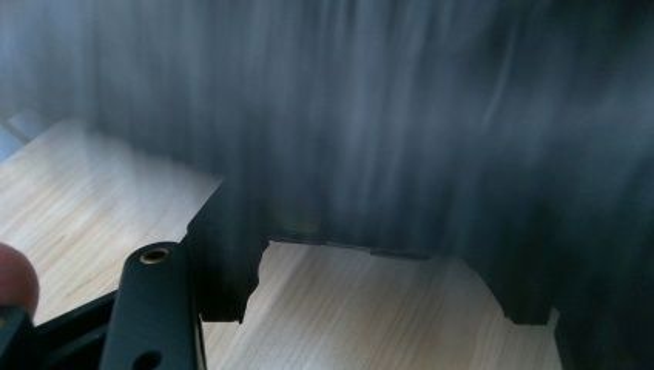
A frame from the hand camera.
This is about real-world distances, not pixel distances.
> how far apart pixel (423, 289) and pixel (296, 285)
2.8 inches
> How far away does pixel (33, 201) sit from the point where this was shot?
12.1 inches
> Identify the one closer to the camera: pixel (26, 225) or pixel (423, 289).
Pixel (423, 289)
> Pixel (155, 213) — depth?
10.2 inches
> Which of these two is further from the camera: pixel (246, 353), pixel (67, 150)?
Pixel (67, 150)
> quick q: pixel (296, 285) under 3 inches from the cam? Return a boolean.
False
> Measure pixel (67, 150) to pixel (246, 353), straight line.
12.3 inches
